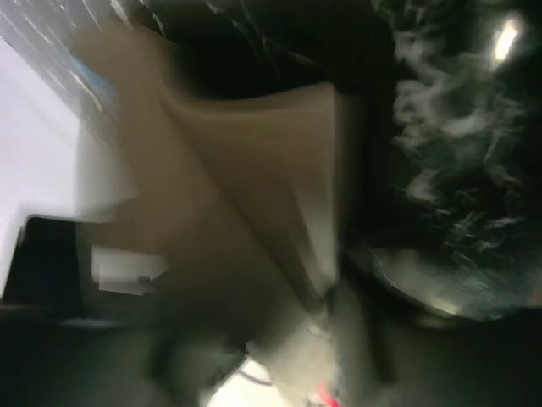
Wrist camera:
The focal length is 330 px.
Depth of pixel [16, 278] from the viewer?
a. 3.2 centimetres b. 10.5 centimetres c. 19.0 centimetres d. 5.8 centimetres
c
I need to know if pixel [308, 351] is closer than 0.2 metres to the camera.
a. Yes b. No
a
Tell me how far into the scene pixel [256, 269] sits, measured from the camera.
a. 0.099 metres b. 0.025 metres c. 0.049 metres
a
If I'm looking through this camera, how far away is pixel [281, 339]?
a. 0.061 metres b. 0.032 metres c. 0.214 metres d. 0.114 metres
d
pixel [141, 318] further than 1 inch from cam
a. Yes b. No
a
